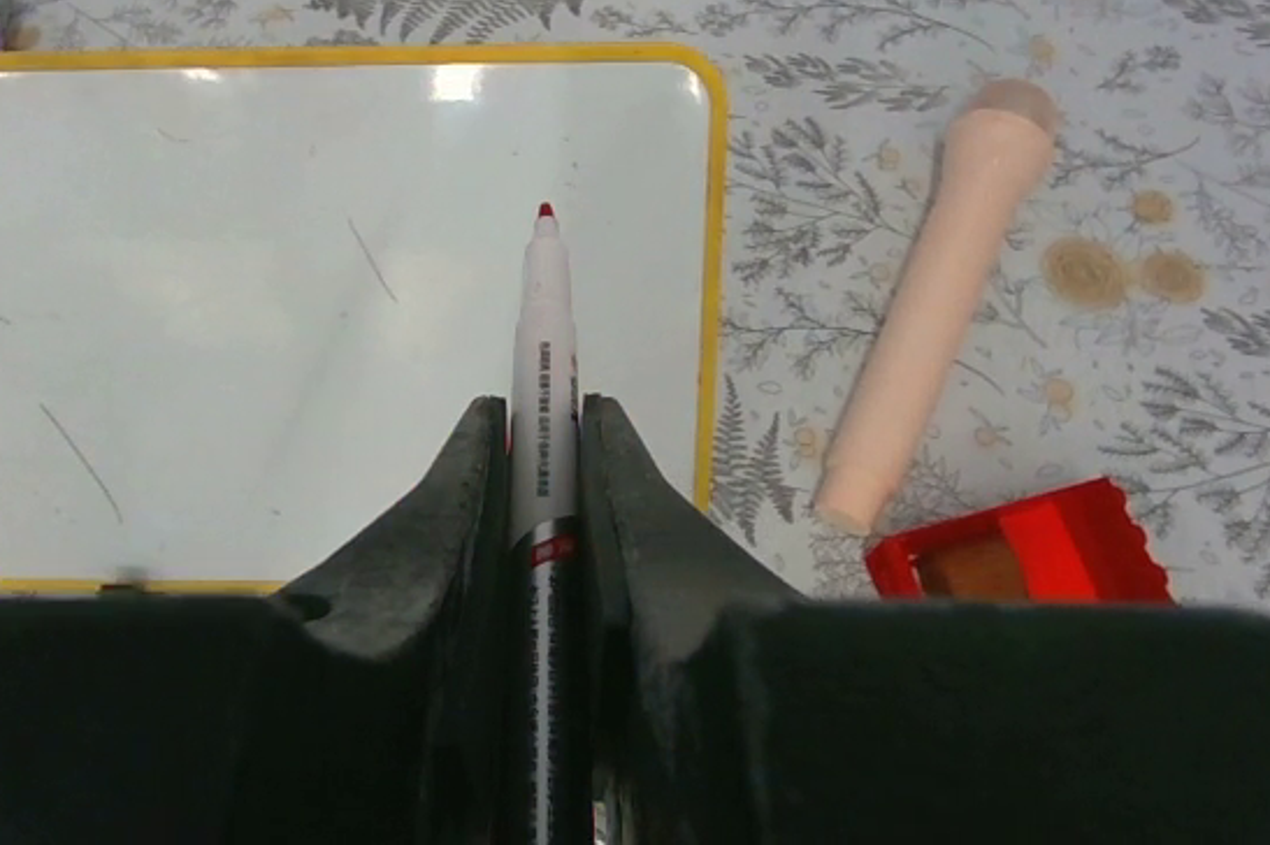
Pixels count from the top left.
> Which one is less deep in the scene, the peach cylinder seen at 939,300 or the red-tipped white marker seen at 544,312?
the red-tipped white marker
> To pick up the peach cylinder seen at 939,300, how wide is it across? Report lengths in metres.
0.035 meters
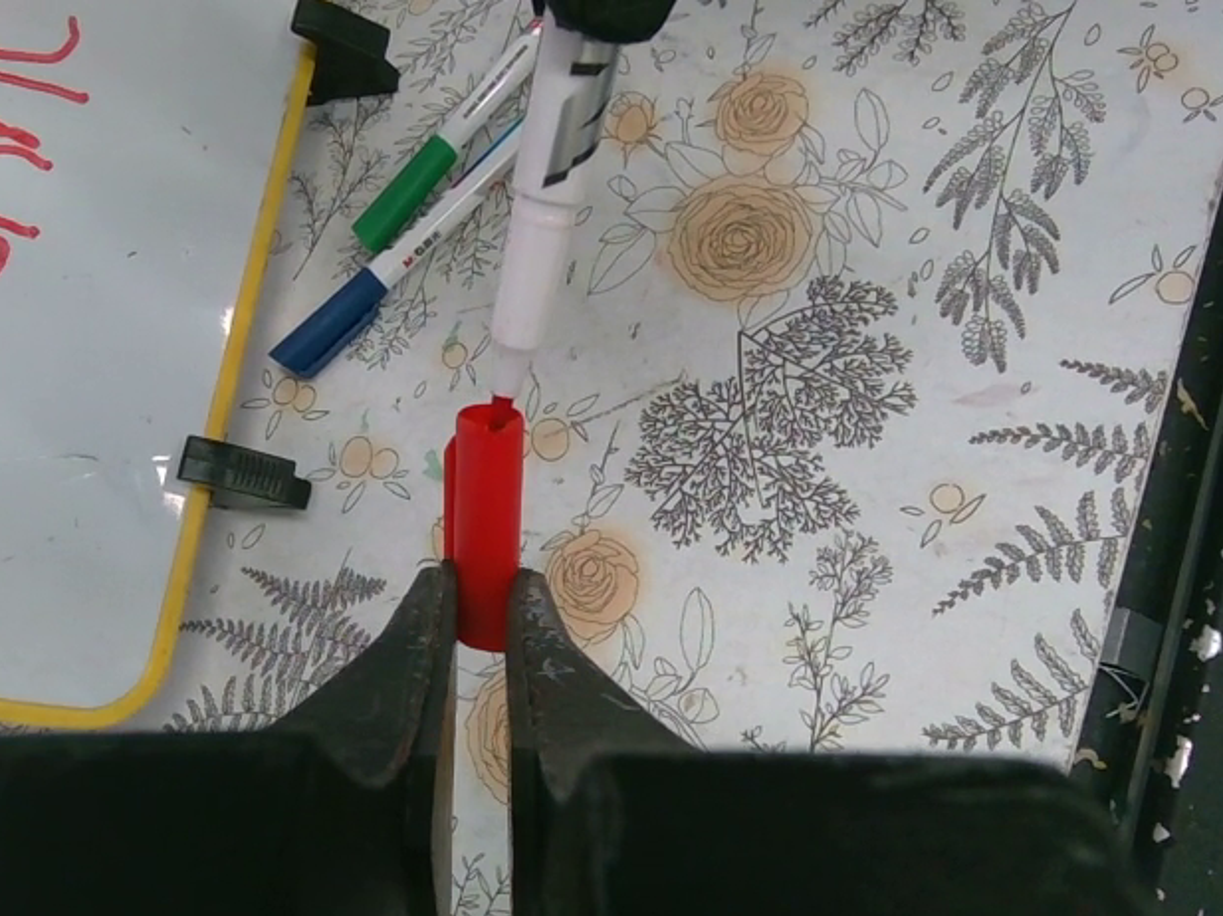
> Which one is less deep in the scene, the red marker cap seen at 484,506 or the green marker seen at 437,167?
the red marker cap
> To pick up the red marker cap seen at 484,506, how wide is it across? Report lengths in metres.
0.012 meters
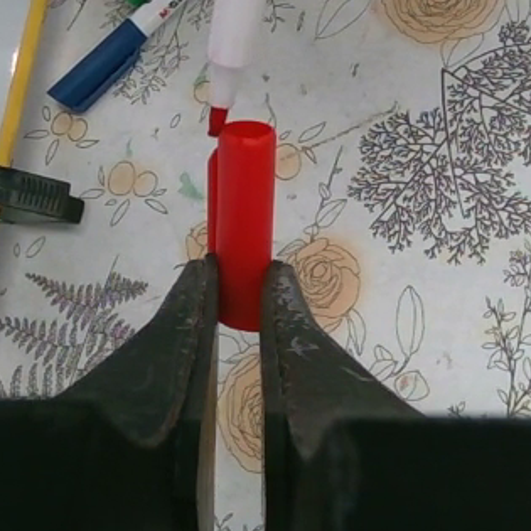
> To pick up the red cap seen at 241,219, how wide is it across? Report lengths in metres.
0.011 meters
